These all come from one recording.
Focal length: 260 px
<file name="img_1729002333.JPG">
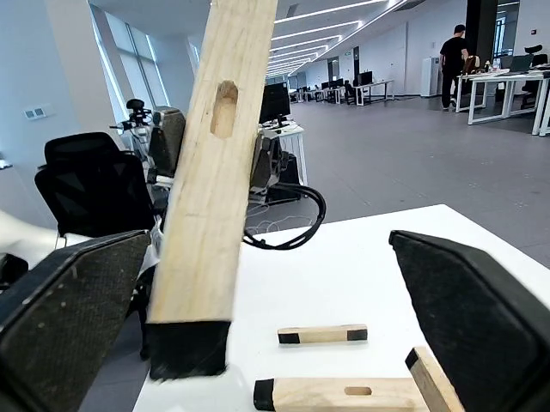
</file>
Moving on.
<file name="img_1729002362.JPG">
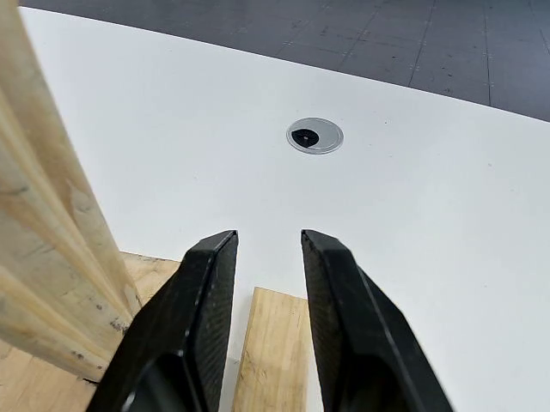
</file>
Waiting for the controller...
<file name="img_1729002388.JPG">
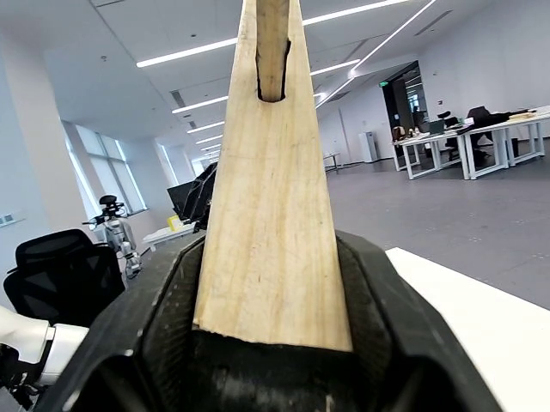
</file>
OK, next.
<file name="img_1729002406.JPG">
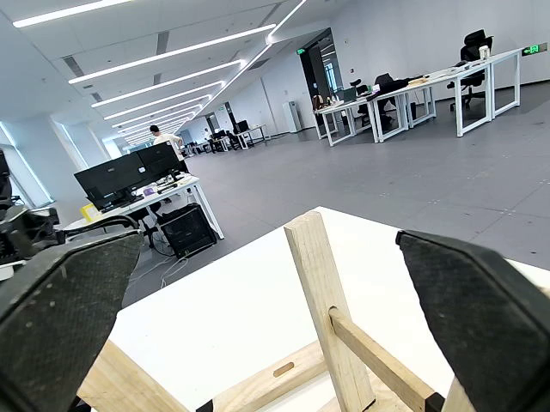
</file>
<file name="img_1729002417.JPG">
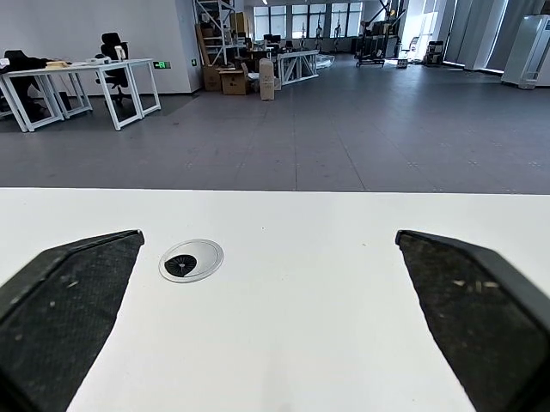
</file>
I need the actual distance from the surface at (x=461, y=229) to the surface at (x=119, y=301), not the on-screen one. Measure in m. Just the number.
0.369
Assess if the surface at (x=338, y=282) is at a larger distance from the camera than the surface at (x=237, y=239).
No
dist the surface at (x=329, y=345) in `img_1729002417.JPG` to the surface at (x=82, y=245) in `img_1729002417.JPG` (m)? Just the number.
0.197
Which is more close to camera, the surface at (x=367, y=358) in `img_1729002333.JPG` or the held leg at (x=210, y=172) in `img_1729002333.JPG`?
held leg at (x=210, y=172) in `img_1729002333.JPG`
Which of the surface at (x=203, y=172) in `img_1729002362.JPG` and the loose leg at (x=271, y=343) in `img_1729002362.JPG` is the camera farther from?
surface at (x=203, y=172) in `img_1729002362.JPG`
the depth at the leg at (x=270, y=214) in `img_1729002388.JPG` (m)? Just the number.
0.085
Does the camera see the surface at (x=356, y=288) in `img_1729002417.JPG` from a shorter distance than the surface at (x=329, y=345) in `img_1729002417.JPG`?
No
